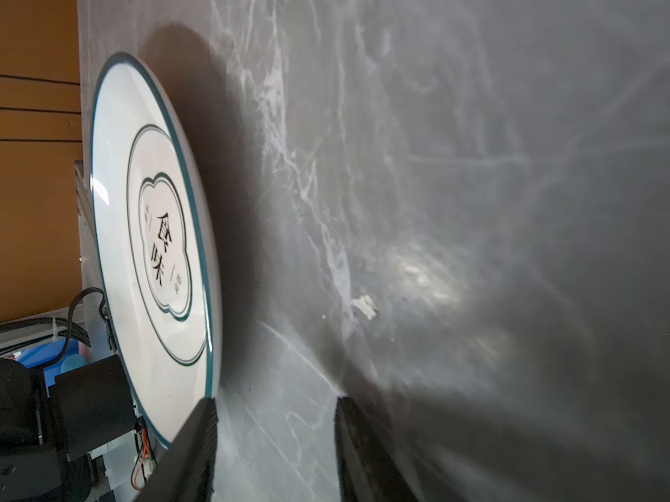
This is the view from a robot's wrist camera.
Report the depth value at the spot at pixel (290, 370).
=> 11.8 centimeters.
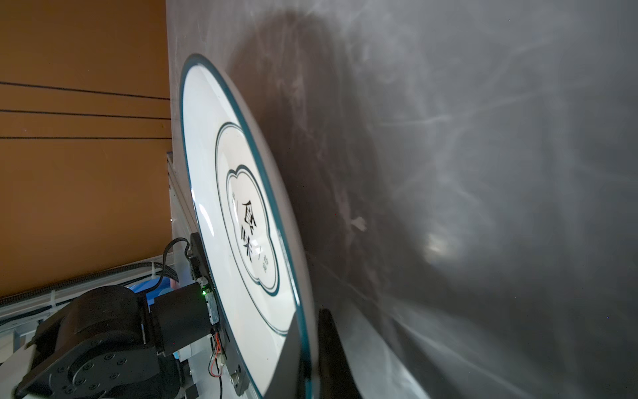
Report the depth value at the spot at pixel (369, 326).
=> 9.6 centimeters.
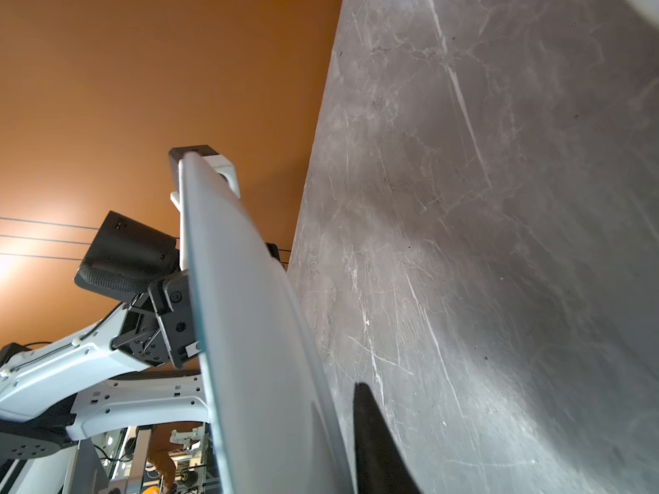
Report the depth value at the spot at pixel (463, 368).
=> 21.8 centimeters.
